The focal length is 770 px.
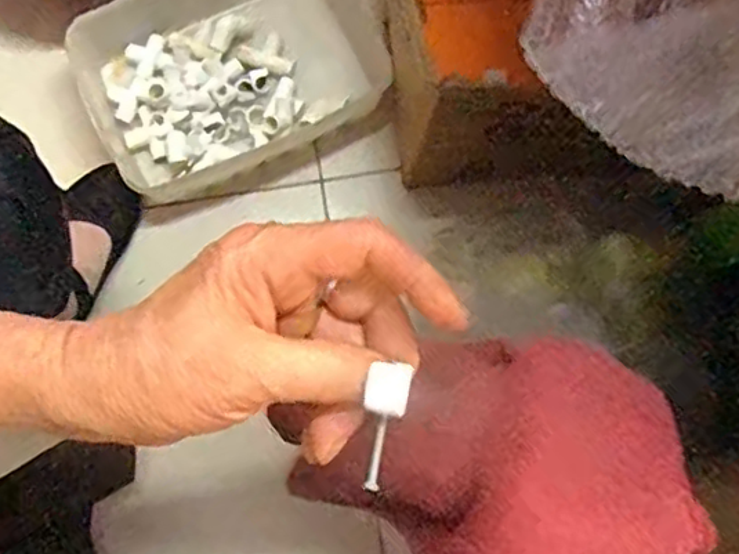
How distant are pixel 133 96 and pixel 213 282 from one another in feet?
1.97

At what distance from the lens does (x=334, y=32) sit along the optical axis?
0.90 meters

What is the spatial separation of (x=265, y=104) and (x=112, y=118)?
6.39 inches

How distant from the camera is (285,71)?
0.80 m

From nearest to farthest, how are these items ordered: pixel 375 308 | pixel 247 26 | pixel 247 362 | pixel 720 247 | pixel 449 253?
pixel 247 362
pixel 375 308
pixel 720 247
pixel 449 253
pixel 247 26

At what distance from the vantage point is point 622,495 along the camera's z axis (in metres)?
0.26

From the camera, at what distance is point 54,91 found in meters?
0.81

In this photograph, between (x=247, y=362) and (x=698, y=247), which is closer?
(x=247, y=362)

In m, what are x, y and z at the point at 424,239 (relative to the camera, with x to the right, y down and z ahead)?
(0.051, -0.036, 0.744)

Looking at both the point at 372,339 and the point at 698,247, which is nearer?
the point at 372,339

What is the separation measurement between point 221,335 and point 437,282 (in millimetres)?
73

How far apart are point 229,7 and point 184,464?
0.48 metres

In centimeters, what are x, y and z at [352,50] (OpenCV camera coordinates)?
(-2.2, -27.3, 91.6)

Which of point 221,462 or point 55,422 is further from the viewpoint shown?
point 221,462

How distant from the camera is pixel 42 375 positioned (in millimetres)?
260

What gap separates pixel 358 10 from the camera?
2.923 feet

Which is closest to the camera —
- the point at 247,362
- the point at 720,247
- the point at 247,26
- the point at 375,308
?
the point at 247,362

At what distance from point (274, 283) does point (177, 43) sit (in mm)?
615

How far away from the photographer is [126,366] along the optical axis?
0.818ft

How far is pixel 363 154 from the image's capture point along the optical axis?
81.3cm

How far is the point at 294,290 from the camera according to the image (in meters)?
0.27

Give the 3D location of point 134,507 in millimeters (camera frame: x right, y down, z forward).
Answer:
(-225, 218, 733)

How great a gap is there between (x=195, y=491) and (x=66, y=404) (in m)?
0.52
